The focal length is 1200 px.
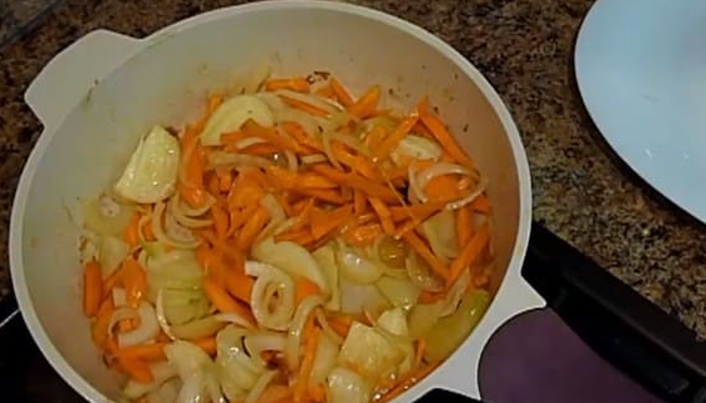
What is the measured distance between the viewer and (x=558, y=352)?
2.06ft

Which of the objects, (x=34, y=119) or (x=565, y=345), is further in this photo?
(x=34, y=119)

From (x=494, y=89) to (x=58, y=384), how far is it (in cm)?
35

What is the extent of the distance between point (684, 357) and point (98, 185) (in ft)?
1.29

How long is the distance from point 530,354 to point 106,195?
0.33m

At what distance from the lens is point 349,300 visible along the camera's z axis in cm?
75

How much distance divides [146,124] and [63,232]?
0.32 ft

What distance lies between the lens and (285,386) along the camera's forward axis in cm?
71

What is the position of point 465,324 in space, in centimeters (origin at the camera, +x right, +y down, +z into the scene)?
(7, 7, 70)

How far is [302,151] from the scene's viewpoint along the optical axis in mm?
790

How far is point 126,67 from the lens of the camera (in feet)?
2.57

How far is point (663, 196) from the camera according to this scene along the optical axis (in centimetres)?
77

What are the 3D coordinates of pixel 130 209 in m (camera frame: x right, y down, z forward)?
(-0.15, 0.01, 0.80)

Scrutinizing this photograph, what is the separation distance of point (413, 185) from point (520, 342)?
17 cm

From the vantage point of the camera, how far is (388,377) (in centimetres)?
70

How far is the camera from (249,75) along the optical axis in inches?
33.1

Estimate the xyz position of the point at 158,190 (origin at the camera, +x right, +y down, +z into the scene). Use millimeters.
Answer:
(-129, -7, 798)

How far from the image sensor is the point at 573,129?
825 millimetres

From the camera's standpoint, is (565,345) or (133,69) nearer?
(565,345)

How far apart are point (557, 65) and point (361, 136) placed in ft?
0.52

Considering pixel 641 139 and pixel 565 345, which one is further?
pixel 641 139
